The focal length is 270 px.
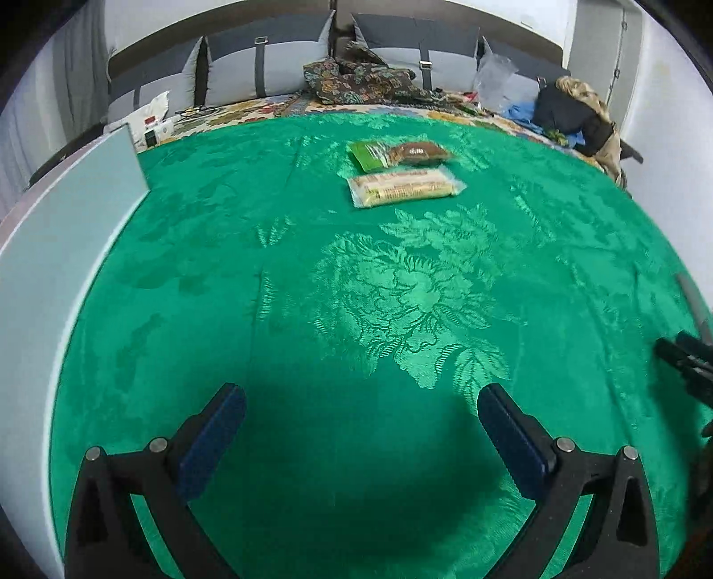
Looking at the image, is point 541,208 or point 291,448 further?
point 541,208

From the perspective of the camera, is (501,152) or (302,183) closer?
(302,183)

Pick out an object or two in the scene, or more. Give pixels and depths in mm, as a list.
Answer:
- green packet (398, 155): 249 mm
- pale yellow snack packet (404, 188): 211 mm

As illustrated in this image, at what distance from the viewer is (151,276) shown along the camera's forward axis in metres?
0.162

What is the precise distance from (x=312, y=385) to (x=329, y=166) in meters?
0.224

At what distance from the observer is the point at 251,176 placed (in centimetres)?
24.6

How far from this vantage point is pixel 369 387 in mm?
125

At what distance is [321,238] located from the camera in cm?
18.6

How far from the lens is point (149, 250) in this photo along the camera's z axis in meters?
0.180

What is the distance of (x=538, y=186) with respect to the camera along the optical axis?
27.3 cm

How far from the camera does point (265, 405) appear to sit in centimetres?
11.7

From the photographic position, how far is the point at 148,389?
114 millimetres

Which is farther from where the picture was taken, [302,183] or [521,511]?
[302,183]

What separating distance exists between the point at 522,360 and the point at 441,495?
8.6 centimetres

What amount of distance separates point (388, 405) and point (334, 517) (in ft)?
0.188

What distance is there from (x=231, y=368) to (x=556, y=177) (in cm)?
47.4

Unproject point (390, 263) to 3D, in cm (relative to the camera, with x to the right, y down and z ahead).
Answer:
(2.0, -2.7, 17.4)

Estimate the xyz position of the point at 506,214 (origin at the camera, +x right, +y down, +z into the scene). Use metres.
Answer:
(0.137, -0.086, 0.221)
